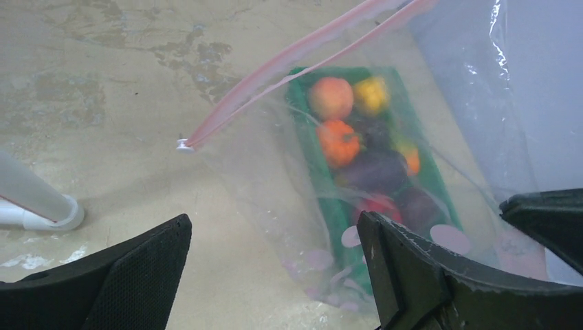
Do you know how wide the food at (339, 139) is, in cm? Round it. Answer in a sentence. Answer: The estimated width of the food at (339, 139) is 6 cm.
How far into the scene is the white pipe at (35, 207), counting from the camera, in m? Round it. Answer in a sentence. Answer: Looking through the camera, the white pipe at (35, 207) is about 0.24 m away.
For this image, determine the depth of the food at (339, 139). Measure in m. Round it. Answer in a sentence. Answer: From where the picture was taken, the food at (339, 139) is about 0.49 m away.
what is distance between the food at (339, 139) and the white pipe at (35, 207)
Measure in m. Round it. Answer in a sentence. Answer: A straight line from the food at (339, 139) to the white pipe at (35, 207) would be 0.39 m long.
